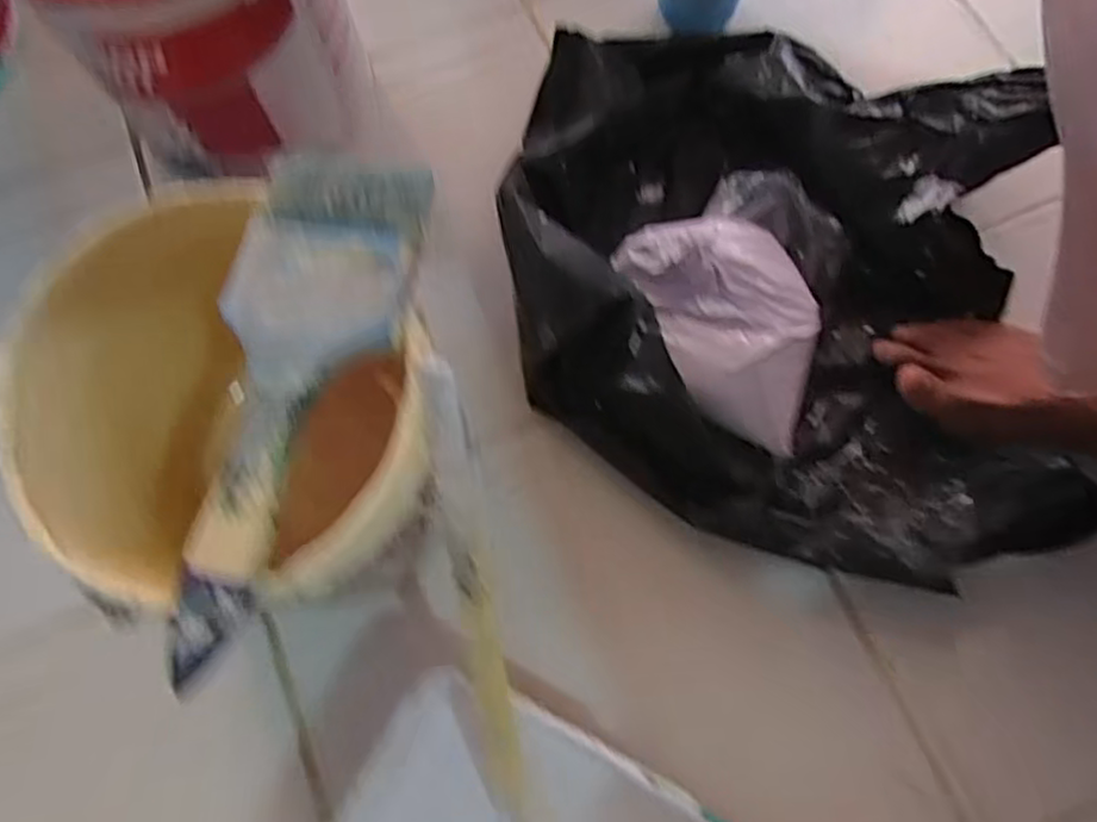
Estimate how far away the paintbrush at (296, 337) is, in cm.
28.8
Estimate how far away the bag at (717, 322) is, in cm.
48.3
